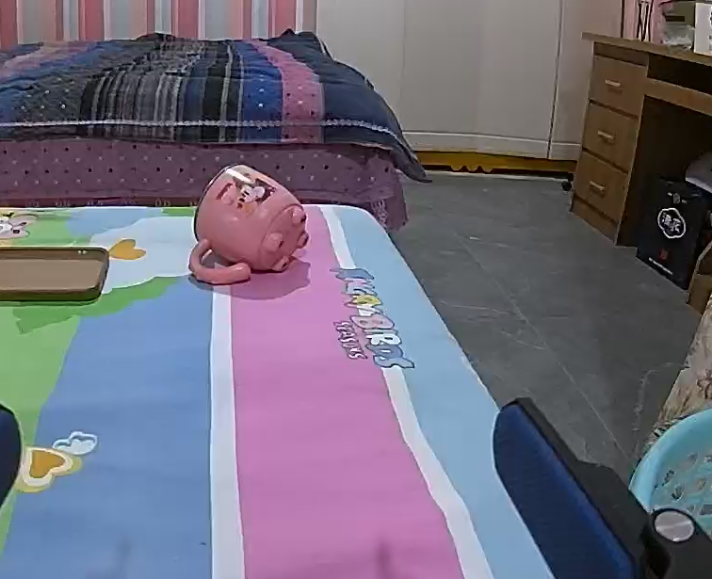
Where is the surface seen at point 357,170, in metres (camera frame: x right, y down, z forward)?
(0.005, -0.248, 1.206)

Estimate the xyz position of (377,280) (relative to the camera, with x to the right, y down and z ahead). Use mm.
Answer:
(18, -8, 480)

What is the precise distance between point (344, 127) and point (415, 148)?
5.224 feet

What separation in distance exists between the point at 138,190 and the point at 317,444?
98.8 centimetres

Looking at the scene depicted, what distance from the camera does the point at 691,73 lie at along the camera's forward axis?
1.661 m

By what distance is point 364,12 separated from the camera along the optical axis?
2379 mm

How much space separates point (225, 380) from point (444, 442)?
0.444 feet

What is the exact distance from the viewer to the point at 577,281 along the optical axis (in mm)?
1731

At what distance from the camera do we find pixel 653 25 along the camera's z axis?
2.143 m

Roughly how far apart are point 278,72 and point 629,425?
113.2 cm

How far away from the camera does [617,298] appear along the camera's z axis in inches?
65.33

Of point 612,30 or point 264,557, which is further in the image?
point 612,30

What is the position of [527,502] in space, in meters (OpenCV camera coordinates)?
(0.034, 0.041, 0.104)

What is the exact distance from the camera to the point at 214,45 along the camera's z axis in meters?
2.054

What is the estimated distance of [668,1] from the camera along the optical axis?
198.6cm

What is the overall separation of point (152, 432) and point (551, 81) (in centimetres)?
282.4

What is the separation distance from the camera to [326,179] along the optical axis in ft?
3.940

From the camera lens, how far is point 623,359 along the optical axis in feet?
4.460

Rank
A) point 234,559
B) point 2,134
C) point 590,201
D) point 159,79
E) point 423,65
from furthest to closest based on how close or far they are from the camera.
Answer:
point 423,65, point 590,201, point 159,79, point 2,134, point 234,559

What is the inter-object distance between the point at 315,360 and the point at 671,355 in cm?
134.1

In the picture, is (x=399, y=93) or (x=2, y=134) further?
(x=399, y=93)

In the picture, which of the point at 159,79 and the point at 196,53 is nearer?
the point at 159,79

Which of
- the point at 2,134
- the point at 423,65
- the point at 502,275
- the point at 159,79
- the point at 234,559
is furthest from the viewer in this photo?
the point at 423,65
